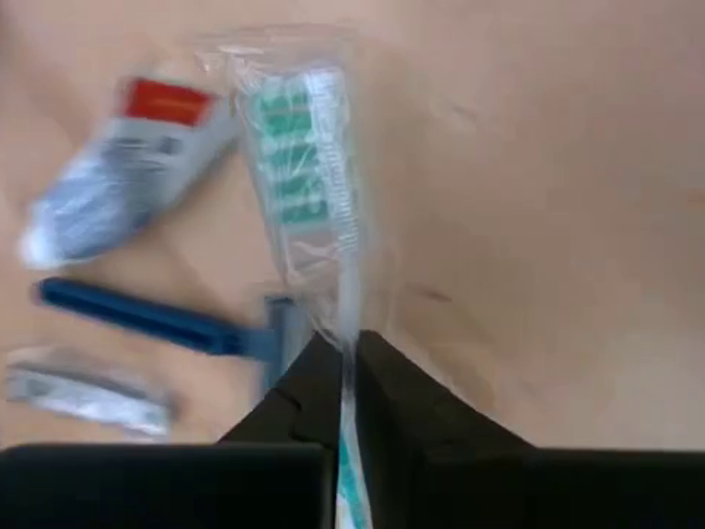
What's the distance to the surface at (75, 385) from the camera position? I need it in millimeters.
169
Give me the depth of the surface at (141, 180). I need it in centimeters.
11.0
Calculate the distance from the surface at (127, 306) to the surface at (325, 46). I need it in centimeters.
9.9
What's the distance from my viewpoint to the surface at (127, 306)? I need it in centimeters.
14.6
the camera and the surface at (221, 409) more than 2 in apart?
Yes.
